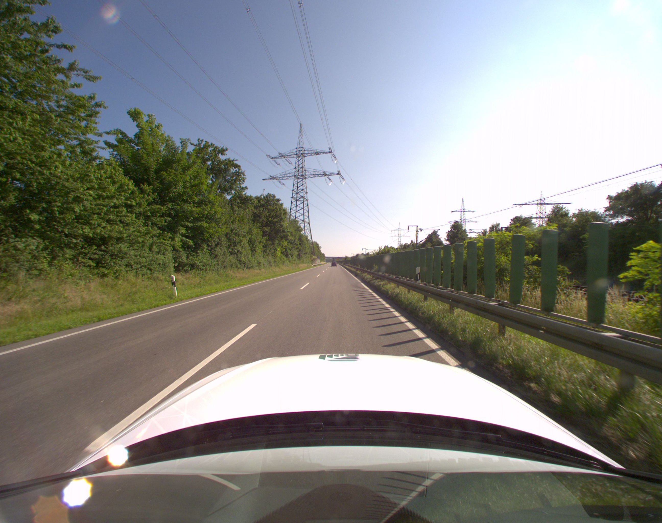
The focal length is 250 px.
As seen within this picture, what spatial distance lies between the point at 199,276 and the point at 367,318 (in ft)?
47.8

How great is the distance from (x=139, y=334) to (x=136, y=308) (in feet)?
12.3

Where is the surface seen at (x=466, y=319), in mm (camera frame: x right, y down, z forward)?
(3021, 1356, 5735)

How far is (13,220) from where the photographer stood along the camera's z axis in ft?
28.8

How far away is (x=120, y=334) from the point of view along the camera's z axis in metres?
5.42

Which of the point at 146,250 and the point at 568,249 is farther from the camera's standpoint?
the point at 568,249

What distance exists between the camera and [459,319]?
574cm

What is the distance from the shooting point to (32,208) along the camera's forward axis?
932 cm

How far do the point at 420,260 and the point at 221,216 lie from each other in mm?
16047

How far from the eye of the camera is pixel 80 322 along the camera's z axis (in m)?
6.27

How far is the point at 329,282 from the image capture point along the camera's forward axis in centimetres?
1796

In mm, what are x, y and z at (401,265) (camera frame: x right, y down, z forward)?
(3110, 274, 11666)

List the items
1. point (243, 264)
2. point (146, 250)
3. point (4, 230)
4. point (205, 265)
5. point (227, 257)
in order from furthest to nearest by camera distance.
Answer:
1. point (243, 264)
2. point (227, 257)
3. point (205, 265)
4. point (146, 250)
5. point (4, 230)

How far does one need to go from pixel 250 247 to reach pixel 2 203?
21369 mm

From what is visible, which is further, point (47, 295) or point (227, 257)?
point (227, 257)

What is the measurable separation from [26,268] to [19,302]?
65.1 inches

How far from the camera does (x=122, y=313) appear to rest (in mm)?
7483

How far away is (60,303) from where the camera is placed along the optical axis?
7.70 m

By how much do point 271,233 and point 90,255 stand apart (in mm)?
27402

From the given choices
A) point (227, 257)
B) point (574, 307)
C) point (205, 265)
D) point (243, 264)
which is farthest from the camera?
point (243, 264)

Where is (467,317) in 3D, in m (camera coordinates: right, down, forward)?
(3.10, 1.33, 5.84)

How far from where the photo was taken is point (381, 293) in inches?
459
